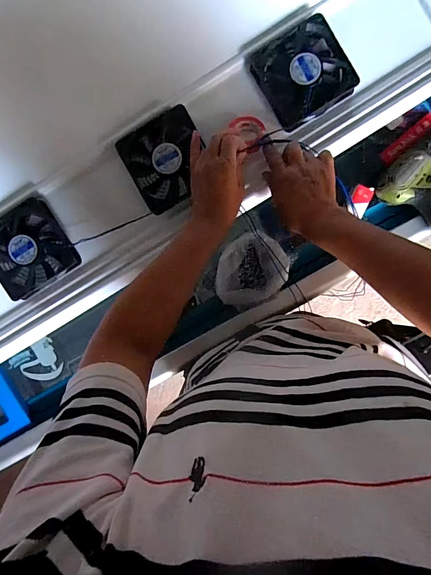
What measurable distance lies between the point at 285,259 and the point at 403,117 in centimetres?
29.7

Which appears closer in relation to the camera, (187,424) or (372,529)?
(372,529)

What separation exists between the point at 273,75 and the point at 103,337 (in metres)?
0.452

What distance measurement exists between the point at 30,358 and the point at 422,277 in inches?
24.17

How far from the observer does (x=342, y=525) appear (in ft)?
0.560

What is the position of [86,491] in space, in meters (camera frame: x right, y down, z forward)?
(-0.079, 0.125, 0.205)

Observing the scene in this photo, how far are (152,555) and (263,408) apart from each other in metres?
0.116

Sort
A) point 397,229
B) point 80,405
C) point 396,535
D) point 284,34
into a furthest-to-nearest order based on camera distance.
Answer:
point 397,229 → point 284,34 → point 80,405 → point 396,535

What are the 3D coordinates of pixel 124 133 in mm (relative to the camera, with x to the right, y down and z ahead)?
(-138, -233, 518)

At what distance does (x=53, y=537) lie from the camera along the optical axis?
0.177 m

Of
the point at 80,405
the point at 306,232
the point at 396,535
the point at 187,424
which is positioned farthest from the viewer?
the point at 306,232

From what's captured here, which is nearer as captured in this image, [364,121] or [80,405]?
[80,405]

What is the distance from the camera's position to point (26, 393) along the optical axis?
0.606 meters

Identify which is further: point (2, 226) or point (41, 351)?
point (41, 351)

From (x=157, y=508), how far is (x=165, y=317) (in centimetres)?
22.8

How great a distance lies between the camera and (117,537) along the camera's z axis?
6.90 inches

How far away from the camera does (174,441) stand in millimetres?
239

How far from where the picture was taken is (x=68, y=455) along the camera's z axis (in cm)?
23.4

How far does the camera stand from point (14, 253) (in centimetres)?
52.2

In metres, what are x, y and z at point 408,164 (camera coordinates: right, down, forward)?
(0.289, -0.184, 0.515)

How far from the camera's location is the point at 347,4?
55.2 centimetres

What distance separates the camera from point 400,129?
554 mm

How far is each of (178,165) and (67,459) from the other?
417 mm
